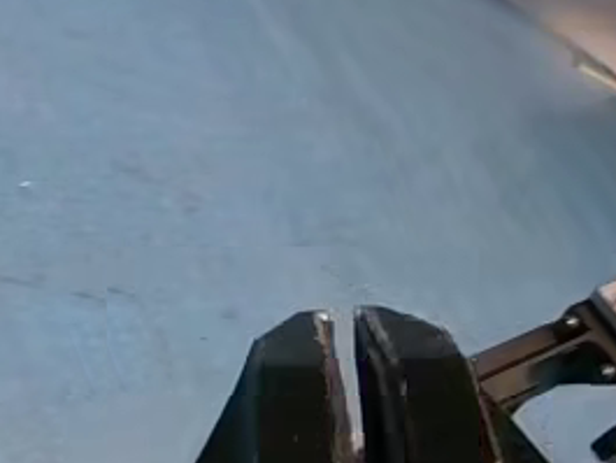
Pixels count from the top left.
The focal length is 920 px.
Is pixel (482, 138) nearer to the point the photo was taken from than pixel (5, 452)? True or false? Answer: false
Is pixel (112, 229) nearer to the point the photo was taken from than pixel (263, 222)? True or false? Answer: true
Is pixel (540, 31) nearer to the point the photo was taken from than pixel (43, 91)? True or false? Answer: false
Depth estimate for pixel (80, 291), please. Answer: 225 millimetres, roughly.
